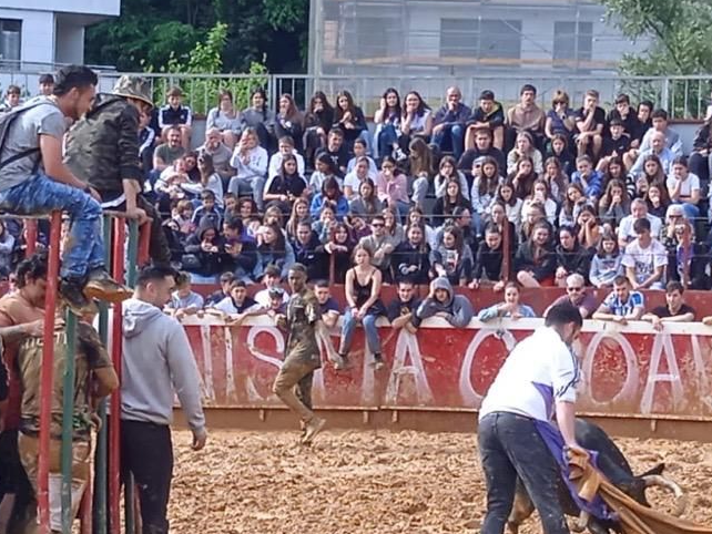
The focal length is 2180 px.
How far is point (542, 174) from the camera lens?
24875mm

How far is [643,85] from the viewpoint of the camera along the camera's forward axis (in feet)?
98.5

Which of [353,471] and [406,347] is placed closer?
[353,471]

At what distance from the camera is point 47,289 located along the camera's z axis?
10733 mm

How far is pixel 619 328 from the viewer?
21780mm

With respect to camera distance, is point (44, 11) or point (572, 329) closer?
point (572, 329)

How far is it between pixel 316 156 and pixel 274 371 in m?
4.56

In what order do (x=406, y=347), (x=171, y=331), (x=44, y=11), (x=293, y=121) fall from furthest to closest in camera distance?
(x=44, y=11), (x=293, y=121), (x=406, y=347), (x=171, y=331)

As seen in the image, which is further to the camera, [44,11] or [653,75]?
[44,11]

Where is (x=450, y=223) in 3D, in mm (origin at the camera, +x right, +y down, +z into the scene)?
(1035, -474, 23984)

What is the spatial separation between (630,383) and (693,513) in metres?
5.98

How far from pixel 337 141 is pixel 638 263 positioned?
14.8 feet

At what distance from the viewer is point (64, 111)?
10.1 m

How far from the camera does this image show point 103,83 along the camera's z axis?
1301 inches

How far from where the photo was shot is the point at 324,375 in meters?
22.3

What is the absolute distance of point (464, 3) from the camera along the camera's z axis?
37016 millimetres

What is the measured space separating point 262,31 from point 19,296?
44.2 meters

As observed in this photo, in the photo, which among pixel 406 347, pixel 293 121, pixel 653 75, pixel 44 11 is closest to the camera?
pixel 406 347

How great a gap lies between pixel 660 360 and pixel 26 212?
1220cm

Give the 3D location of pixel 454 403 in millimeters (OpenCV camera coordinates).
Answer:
(994, 1387, 22079)

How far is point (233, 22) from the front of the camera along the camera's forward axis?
181 ft

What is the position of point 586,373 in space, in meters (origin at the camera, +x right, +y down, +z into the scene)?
(2.29, 1.07, 21.82)

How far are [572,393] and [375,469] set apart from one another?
6.42 meters
